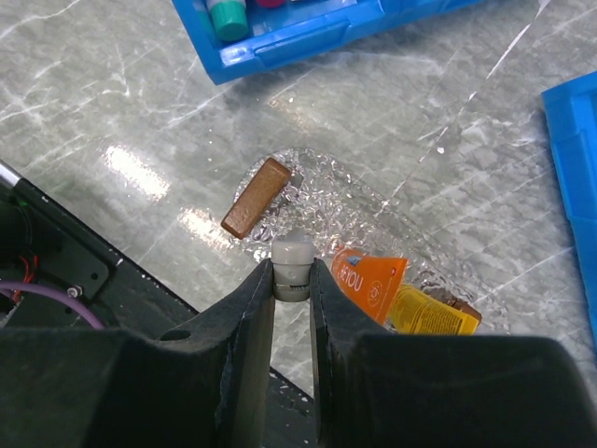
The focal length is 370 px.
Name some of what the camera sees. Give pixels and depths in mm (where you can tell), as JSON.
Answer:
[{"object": "orange tube", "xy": [370, 283], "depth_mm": 201}, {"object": "toothbrush", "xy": [293, 265], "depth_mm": 137}, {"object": "clear tray", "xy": [312, 182]}]

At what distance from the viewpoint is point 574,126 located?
28.0 cm

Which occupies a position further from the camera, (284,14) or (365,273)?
(284,14)

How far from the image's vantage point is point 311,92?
0.33m

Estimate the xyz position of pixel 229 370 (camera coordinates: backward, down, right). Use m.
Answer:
(-0.059, 0.024, -0.012)

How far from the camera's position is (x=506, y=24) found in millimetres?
326

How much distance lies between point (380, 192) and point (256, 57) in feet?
0.51

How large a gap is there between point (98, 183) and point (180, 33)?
153 mm

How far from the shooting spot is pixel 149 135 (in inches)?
12.93

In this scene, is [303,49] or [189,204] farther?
[189,204]

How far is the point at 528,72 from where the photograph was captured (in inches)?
12.95

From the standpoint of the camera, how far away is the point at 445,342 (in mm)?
33

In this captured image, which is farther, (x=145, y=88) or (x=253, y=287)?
(x=145, y=88)

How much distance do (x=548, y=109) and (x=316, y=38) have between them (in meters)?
0.20

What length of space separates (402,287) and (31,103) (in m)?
0.36

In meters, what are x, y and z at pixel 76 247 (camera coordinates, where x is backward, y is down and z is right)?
(-0.326, 0.023, -0.205)

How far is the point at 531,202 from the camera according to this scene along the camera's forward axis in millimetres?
337

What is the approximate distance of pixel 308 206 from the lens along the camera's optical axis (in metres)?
0.33
